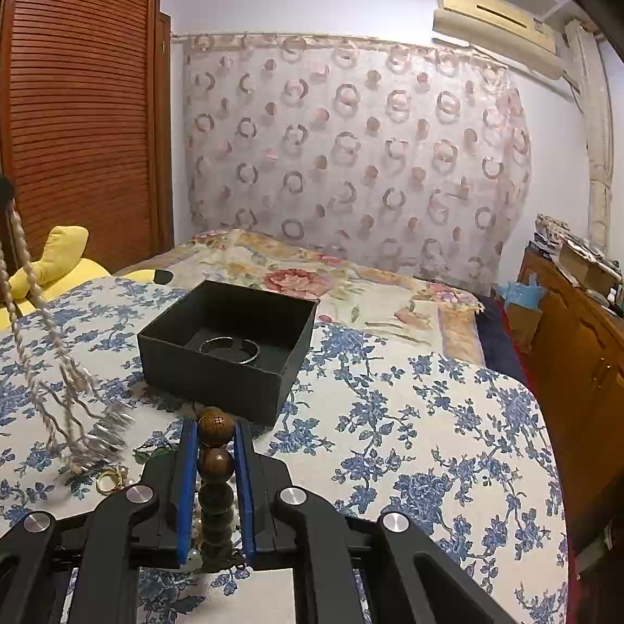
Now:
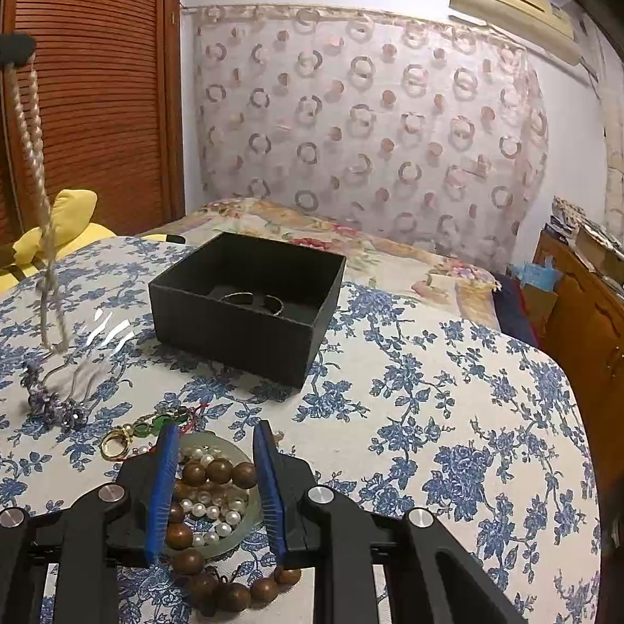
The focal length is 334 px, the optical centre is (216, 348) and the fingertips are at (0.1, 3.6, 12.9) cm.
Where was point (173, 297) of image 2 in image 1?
[159, 347]
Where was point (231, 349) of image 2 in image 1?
[211, 392]
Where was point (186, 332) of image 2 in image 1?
[170, 378]
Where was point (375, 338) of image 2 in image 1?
[344, 376]
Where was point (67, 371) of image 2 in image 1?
[66, 410]
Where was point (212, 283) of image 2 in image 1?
[196, 326]
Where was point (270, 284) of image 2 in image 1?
[249, 326]
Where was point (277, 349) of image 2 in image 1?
[250, 393]
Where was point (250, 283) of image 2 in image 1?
[231, 326]
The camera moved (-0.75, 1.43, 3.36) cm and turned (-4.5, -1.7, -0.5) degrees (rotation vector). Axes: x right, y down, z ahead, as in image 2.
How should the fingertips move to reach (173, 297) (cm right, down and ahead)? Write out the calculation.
In image 1: (159, 347)
Lens distortion: small
With the camera's turn undone = (159, 347) rotated by (4.5, 1.7, 0.5) degrees = (169, 320)
Shift in y = 320 - 297 = 23 px
Pixels from centre = 320 - 348 = -28 px
Depth = (focal length * move down - pixels from centre * move ahead) / shift = (334 * 1.43 - (-28) * 3.36) / 23 = (477.62 - (-94.08)) / 23 = 571.7 / 23 = 24.9 cm
Right of the camera = (x - centre x) * depth / focal length = (173 - 216) * 24.9 / 334 = -3.2 cm
Down from the camera = (y - centre y) * depth / focal length = (297 - 348) * 24.9 / 334 = -3.8 cm
From the fingertips = (right, down, depth) - fingertips = (-3.2, -3.8, 24.9) - (0.1, 3.6, 12.9) = (-3.3, -7.4, 12.0) cm
Between the fingers? no
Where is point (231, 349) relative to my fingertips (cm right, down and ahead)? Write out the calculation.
In image 1: (211, 392)
Lens distortion: small
With the camera's turn undone = (211, 392) rotated by (4.5, 1.7, 0.5) degrees = (221, 366)
Shift in y = 366 - 349 = 17 px
Pixels from centre = 366 - 348 = 18 px
Depth = (focal length * move down - pixels from centre * move ahead) / shift = (334 * 1.43 - 18 * 3.36) / 17 = (477.62 - 60.48) / 17 = 417.14 / 17 = 24.5 cm
Right of the camera = (x - centre x) * depth / focal length = (231 - 216) * 24.5 / 334 = 1.1 cm
Down from the camera = (y - centre y) * depth / focal length = (349 - 348) * 24.5 / 334 = 0.1 cm
From the fingertips = (right, down, depth) - fingertips = (1.1, 0.1, 24.5) - (0.1, 3.6, 12.9) = (1.0, -3.5, 11.6) cm
Between the fingers? no
